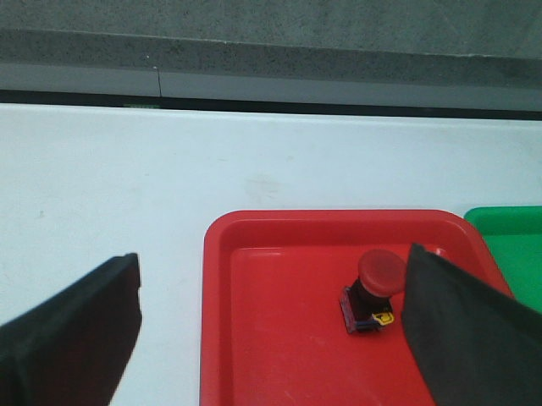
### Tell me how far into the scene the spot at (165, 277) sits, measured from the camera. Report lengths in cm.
37.4 cm

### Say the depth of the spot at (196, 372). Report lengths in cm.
32.2 cm

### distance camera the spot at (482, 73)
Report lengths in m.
0.528 m

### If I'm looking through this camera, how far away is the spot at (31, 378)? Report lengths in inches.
2.5 in

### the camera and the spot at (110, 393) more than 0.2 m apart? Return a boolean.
False

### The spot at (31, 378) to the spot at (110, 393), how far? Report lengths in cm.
3.2 cm

